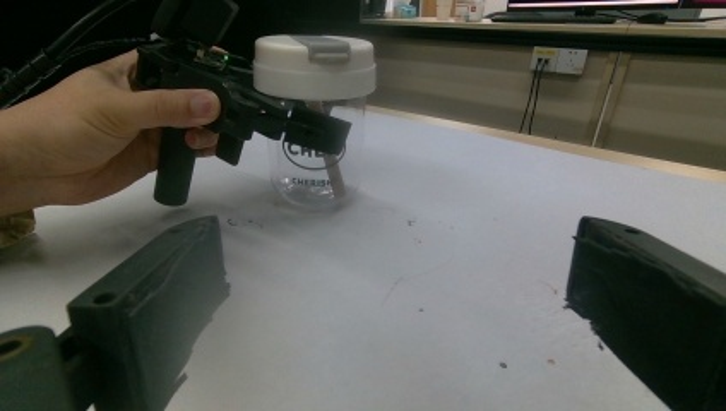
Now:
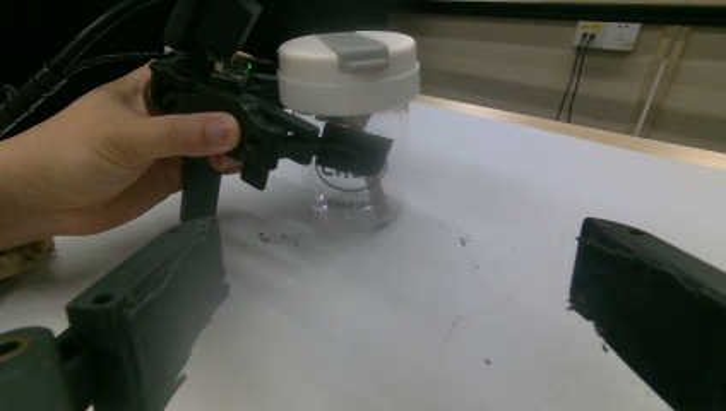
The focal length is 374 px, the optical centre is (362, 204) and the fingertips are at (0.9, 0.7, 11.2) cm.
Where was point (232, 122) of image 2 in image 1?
[213, 97]
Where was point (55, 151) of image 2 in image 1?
[48, 119]
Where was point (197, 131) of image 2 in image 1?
[182, 103]
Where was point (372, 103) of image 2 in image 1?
[335, 91]
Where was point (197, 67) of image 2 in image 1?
[180, 54]
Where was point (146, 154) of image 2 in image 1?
[133, 124]
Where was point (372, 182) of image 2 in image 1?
[331, 162]
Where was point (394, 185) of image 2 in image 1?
[350, 171]
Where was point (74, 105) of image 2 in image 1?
[65, 81]
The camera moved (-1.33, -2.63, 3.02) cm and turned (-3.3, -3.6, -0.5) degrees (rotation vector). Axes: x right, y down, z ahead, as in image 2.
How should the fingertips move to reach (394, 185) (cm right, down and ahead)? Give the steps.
In image 1: (350, 171)
Lens distortion: small
With the camera's turn undone = (350, 171) rotated by (3.3, 3.6, 0.5) degrees = (374, 149)
Parallax in y = 149 - 185 = -36 px
Pixels from centre = 149 - 204 = -55 px
Depth = (focal length · move down - pixels from centre · move ahead) / parallax = (374 · (-2.63) - (-55) · 3.02) / (-36) = (-983.62 - (-166.1)) / (-36) = -817.52 / (-36) = 22.7 cm
Right of the camera = (x - centre x) · depth / focal length = (394 - 362) · 22.7 / 374 = 1.9 cm
Down from the camera = (y - centre y) · depth / focal length = (185 - 204) · 22.7 / 374 = -1.2 cm
Offset = (right, down, depth) - fingertips = (1.9, -1.2, 22.7) - (0.9, 0.7, 11.2) = (1.0, -1.9, 11.5) cm
If I closed now, would that point be between the fingertips? no
